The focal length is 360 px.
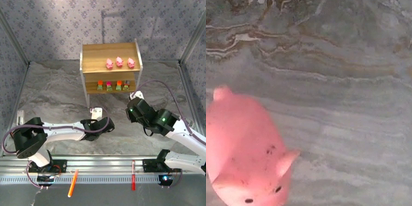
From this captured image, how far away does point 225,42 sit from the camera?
16.3 cm

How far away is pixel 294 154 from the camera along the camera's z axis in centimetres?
12.8

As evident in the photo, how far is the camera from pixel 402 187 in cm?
16.4

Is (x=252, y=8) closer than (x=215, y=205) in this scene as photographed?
No

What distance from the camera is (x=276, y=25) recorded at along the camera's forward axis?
0.171 metres

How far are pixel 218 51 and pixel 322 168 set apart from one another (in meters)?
0.069

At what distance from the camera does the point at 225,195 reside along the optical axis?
5.03 inches

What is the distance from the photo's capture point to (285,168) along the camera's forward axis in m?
0.127

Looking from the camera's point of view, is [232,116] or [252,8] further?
[252,8]

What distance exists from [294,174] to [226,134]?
0.040 metres

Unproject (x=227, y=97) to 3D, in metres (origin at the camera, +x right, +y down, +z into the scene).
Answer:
(-0.030, -0.002, 0.133)

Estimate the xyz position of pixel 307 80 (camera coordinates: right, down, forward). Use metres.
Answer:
(-0.001, -0.010, 0.167)

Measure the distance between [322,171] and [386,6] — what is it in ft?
0.288

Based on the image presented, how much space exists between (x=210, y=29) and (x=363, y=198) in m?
0.100

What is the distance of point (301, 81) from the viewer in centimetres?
16.7

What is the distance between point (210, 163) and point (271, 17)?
78 mm

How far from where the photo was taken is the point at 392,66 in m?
0.180

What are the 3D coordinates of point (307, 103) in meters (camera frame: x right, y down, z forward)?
(-0.001, 0.000, 0.164)

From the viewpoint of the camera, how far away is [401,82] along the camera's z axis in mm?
178

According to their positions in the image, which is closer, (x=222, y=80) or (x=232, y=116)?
(x=232, y=116)

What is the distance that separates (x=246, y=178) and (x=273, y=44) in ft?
0.229
